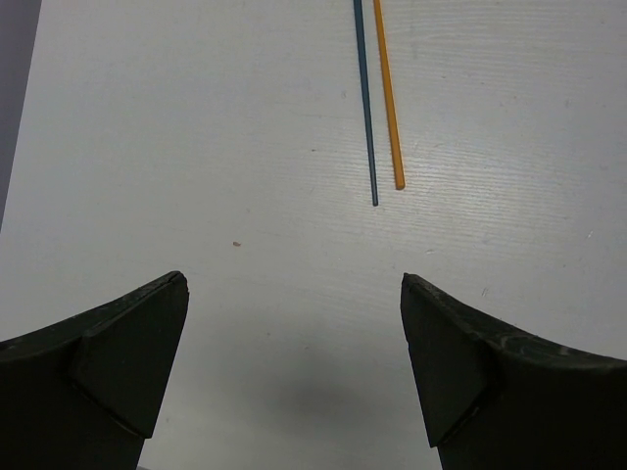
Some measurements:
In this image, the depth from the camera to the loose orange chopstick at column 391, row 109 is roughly 12 inches.
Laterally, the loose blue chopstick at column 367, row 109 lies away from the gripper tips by 2 inches right.
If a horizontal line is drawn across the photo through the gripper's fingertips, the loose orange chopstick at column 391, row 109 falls above it.
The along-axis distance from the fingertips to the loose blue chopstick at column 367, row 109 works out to 8 inches.
